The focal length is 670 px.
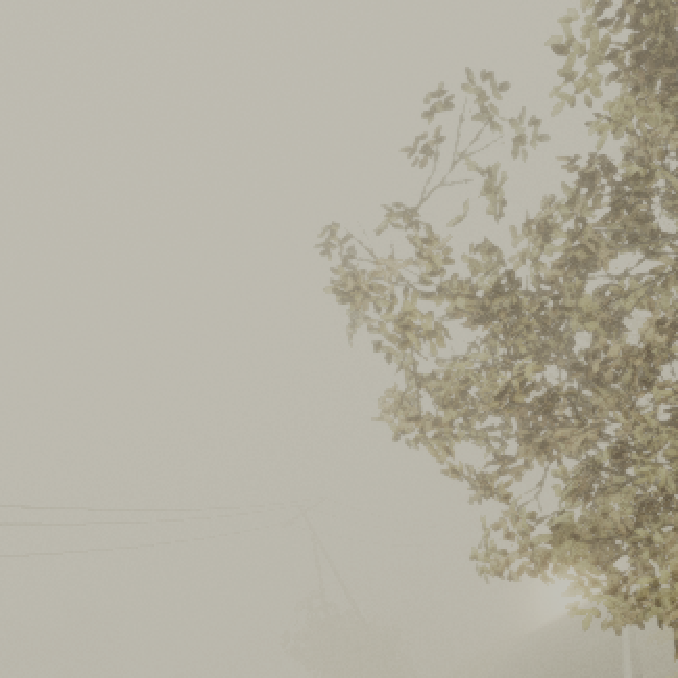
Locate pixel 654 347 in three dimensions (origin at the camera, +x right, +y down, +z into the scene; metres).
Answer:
(1.98, 0.06, 3.97)

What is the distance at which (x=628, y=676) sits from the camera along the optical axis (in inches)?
442

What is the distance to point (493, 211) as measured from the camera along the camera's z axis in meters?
5.14

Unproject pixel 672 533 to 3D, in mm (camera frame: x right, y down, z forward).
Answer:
(2143, 1239, 3864)

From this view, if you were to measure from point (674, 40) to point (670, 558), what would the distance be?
3077 millimetres

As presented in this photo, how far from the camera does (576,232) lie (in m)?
4.48

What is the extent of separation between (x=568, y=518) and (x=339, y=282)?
2.59 meters

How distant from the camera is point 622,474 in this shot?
171 inches

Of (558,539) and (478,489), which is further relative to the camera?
(478,489)

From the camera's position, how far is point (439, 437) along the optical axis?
5.18 m

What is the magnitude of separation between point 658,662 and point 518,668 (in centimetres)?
1111

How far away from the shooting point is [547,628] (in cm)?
3309

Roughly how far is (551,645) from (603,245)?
23343 mm
